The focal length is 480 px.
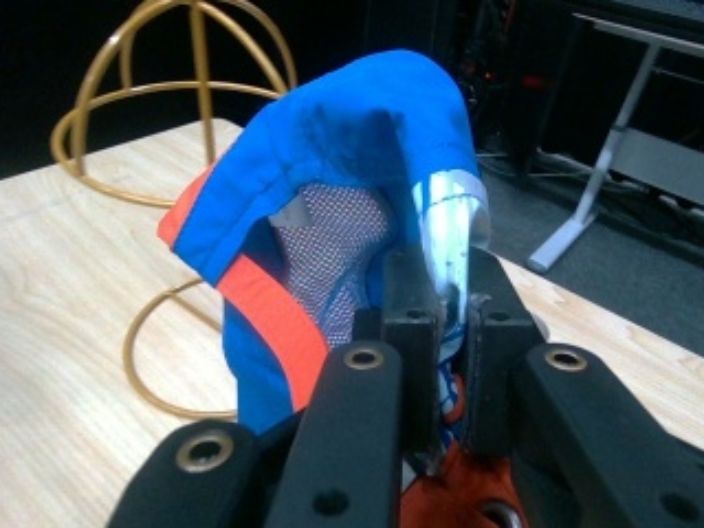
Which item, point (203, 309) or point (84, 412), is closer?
point (84, 412)

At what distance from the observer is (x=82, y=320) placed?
1.354ft

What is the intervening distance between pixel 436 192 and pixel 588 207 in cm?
175.9

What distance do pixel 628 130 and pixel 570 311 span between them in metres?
1.285

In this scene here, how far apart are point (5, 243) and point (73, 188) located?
4.24 inches

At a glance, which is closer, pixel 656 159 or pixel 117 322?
pixel 117 322

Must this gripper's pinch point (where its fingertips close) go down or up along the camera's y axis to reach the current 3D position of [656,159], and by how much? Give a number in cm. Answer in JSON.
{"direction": "up", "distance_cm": 34.1}

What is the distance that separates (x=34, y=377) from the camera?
36.7 centimetres

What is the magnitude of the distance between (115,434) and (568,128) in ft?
6.106

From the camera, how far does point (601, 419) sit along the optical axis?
5.6 cm

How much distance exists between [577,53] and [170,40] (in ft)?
3.808

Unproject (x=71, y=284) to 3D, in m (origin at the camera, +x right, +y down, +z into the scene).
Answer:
(-0.249, 0.019, 0.445)

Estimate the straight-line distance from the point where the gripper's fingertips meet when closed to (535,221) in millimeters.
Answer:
1756

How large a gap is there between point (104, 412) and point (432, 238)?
0.338 m

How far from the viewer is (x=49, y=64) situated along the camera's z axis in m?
1.113

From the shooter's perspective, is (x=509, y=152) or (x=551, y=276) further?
(x=509, y=152)

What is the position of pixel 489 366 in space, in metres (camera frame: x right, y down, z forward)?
(0.023, 0.017, 0.078)

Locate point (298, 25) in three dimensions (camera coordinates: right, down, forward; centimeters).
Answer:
(-17.2, -77.6, 156.4)

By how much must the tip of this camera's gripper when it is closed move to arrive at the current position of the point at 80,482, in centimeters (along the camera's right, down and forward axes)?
(-18.6, 13.0, 19.8)

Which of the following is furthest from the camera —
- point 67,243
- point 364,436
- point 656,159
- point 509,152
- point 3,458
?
point 509,152

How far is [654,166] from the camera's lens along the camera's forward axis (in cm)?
146.2

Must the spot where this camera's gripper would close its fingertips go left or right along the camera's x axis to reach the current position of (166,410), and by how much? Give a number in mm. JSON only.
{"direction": "left", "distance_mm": 149}

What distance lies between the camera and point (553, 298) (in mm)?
478

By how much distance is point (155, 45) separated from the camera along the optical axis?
4.120 ft

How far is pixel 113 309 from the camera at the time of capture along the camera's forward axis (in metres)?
0.425

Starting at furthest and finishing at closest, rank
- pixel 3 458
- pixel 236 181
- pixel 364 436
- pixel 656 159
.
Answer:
pixel 656 159, pixel 3 458, pixel 236 181, pixel 364 436

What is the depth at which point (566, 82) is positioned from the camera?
1453 millimetres
